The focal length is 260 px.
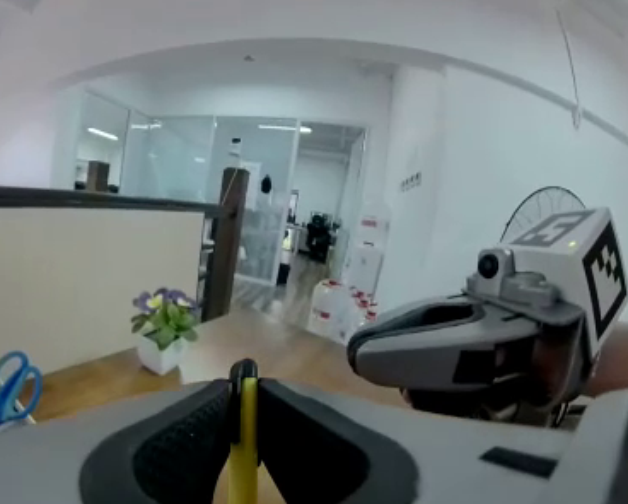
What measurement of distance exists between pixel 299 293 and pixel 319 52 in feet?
9.494

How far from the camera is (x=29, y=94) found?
151.8 centimetres

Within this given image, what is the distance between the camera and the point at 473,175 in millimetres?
1425

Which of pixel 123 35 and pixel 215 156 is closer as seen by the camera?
pixel 123 35

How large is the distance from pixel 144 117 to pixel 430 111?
3937 millimetres

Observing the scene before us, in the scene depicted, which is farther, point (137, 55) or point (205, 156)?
point (205, 156)

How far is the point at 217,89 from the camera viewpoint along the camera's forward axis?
10.354 ft

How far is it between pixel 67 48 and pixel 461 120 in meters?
3.439

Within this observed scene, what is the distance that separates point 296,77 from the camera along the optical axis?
3.135m

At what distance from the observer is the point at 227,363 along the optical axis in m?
0.455

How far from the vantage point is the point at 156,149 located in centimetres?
339.5

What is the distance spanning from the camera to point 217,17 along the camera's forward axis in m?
1.326

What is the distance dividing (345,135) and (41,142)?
3.978 metres

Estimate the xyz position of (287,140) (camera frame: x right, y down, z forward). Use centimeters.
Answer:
(-31.8, -154.6, 341.7)

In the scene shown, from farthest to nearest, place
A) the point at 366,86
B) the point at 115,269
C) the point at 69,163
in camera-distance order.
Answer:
the point at 366,86, the point at 69,163, the point at 115,269

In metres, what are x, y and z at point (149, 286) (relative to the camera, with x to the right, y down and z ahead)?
(-0.514, 0.113, 0.695)

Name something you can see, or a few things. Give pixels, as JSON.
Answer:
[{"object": "thin yellow utility knife", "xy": [243, 501]}]

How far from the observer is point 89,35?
133.3 cm
